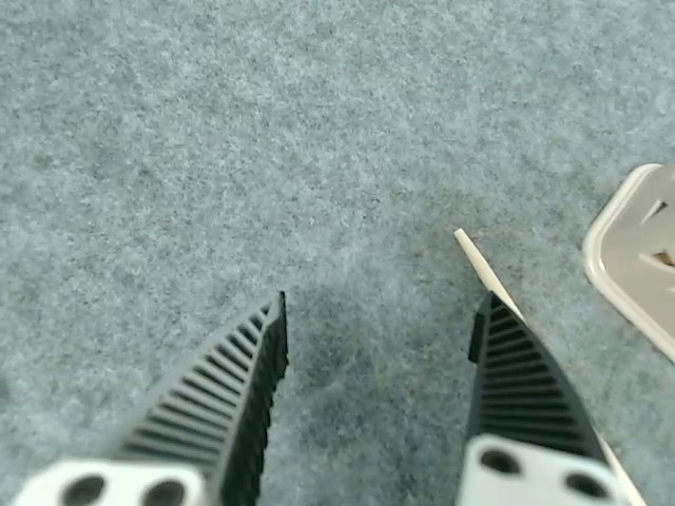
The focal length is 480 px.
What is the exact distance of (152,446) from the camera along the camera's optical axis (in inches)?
3.15

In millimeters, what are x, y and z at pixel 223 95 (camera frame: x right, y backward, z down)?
(-43, -181, -60)

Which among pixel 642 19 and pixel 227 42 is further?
pixel 642 19

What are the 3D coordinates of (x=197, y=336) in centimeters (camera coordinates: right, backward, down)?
(-4.7, -16.2, 2.8)

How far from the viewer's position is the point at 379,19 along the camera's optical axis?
0.20 metres

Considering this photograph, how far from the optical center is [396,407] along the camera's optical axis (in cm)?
17.1

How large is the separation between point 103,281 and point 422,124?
136 millimetres

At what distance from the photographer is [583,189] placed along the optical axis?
0.689 ft

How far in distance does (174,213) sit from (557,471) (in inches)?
5.55

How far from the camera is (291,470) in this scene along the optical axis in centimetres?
15.9

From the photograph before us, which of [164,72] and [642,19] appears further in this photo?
[642,19]

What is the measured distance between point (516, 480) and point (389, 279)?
11.4 centimetres

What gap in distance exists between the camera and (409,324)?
179mm

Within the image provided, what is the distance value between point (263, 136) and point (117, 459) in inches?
5.15

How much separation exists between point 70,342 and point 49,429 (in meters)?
0.03

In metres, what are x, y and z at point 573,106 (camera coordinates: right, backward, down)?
(0.108, -0.219, -0.068)

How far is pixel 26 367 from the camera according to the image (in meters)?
0.15

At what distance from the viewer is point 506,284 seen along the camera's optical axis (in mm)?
192

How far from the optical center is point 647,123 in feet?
0.74

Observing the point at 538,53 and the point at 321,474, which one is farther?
the point at 538,53

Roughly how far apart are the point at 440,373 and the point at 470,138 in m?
0.10
